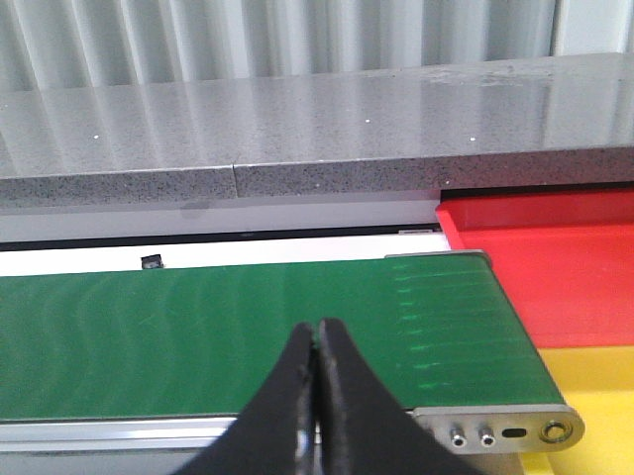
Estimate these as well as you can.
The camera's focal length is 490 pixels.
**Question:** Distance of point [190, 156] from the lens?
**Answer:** 57 centimeters

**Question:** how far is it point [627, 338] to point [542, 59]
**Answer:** 83 centimeters

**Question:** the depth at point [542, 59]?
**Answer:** 100 centimeters

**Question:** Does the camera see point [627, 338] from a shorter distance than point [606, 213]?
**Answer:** yep

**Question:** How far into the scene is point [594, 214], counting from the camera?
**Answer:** 53 centimeters

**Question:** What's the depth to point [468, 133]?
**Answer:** 57 centimeters

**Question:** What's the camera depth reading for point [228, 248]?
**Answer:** 56 centimeters

